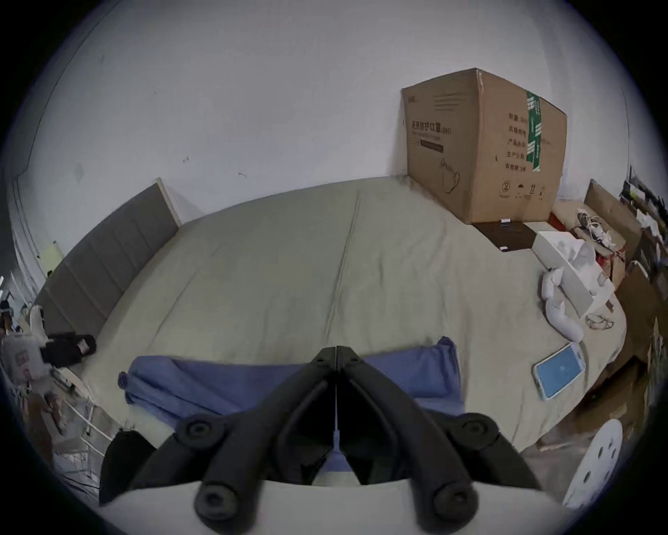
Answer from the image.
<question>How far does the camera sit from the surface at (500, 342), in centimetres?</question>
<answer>around 25.3 cm</answer>
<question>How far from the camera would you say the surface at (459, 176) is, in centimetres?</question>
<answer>around 52.8 cm</answer>
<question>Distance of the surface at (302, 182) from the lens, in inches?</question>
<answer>around 40.2 in</answer>
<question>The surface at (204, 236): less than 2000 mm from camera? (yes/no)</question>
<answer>yes</answer>
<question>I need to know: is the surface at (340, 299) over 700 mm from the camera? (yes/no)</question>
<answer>no</answer>
